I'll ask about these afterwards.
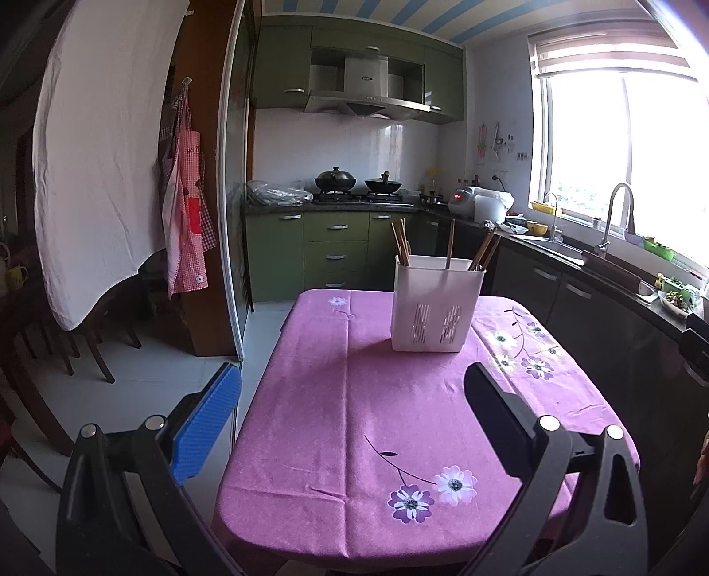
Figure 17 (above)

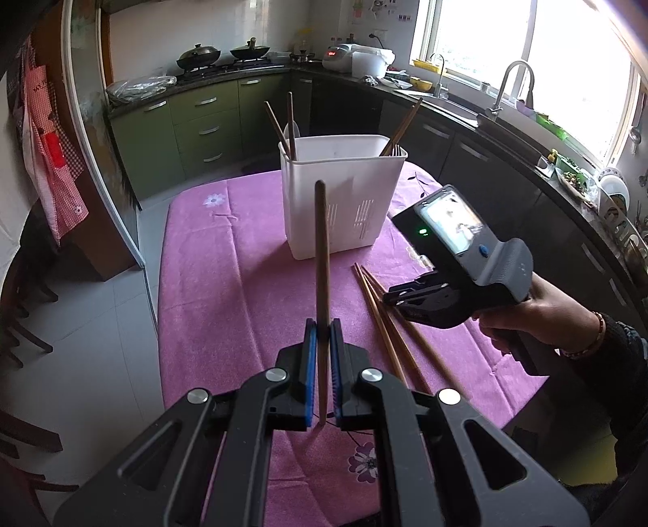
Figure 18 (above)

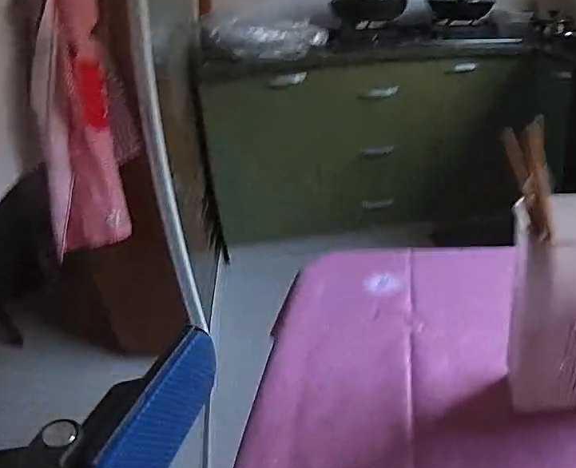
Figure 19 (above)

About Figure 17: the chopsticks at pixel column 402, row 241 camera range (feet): 1.3
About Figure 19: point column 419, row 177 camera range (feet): 6.1
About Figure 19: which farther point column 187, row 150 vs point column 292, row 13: point column 292, row 13
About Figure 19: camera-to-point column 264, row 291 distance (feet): 5.9
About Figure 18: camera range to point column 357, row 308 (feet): 1.0
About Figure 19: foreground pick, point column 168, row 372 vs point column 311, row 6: point column 168, row 372
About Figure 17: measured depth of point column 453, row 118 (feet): 6.2
